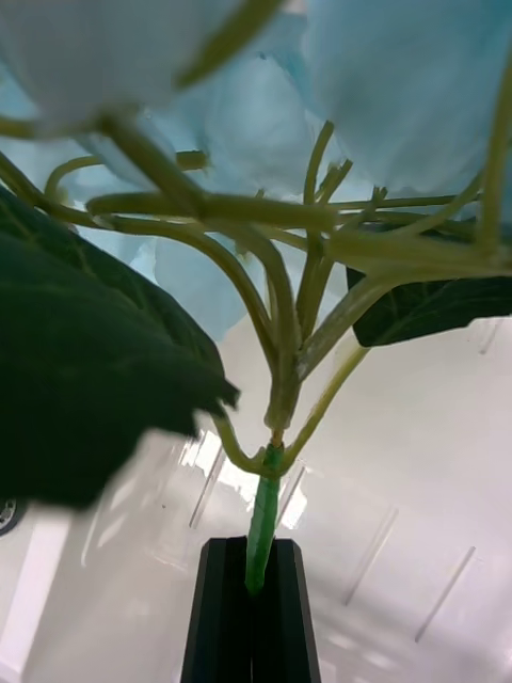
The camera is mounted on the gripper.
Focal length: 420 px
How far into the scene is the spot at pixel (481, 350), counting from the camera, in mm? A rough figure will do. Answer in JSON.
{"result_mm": 222}
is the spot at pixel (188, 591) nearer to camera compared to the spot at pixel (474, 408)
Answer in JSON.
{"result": false}
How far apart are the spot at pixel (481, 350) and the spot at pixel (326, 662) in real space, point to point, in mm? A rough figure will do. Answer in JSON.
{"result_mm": 216}
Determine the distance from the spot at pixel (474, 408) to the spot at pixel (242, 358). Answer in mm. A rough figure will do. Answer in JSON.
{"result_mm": 132}
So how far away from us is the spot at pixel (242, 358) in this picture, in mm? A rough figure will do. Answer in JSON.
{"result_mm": 249}
